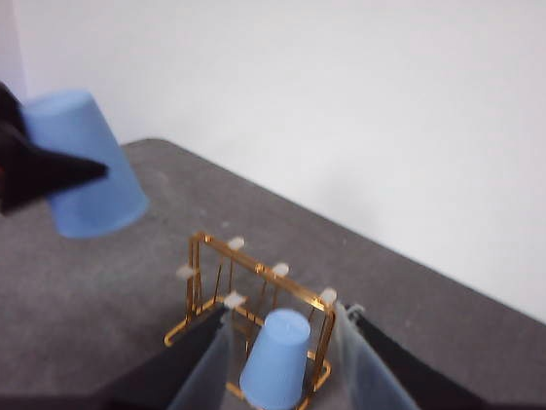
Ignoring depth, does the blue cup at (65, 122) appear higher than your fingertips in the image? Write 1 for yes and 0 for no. 1
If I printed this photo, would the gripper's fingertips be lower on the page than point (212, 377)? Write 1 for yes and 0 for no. 0
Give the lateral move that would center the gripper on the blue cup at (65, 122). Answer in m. left 0.181
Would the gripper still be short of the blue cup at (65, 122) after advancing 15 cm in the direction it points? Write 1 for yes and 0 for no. 1
